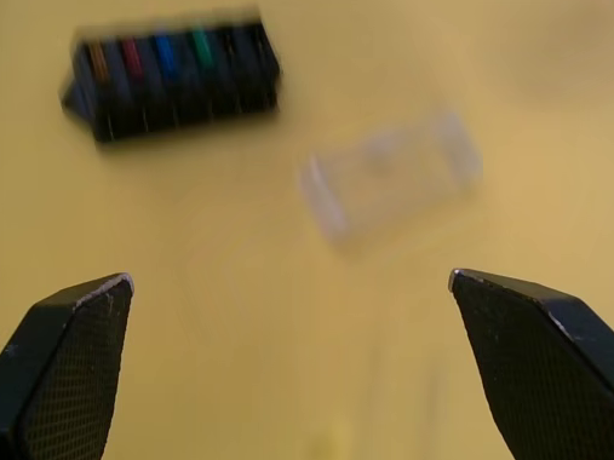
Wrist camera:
Input: Express the location of the green fuse relative to the camera as a 3D vector in mm, with the axes being x right, y down, z forward.
Output: (-23, -91, 213)
